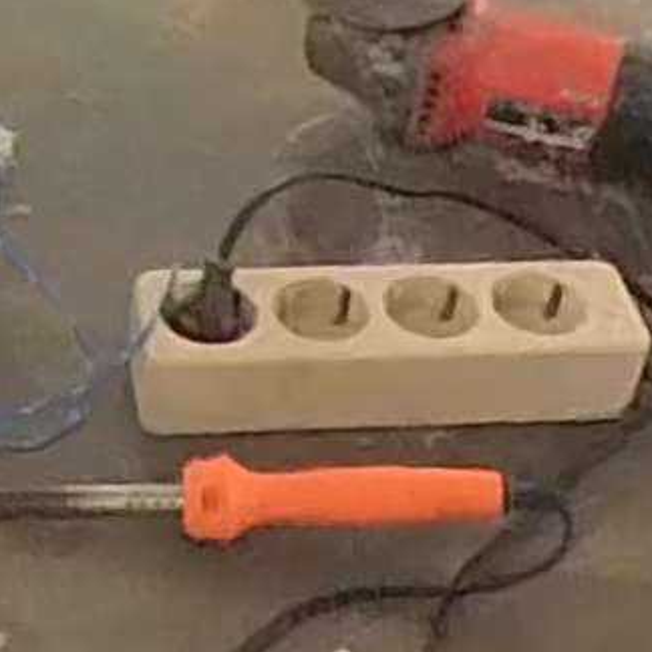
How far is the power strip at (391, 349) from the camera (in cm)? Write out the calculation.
Edge pixels: (128, 360), (650, 343)
Physical size ≈ 21.0 cm
Size in the image = √((650 - 128)² + (360 - 343)²) = 522 px
Focal length ≈ 1490 px
Distance = focal length × physical size / size in the image = 1490 × 21.0 / 522 = 59.9 cm
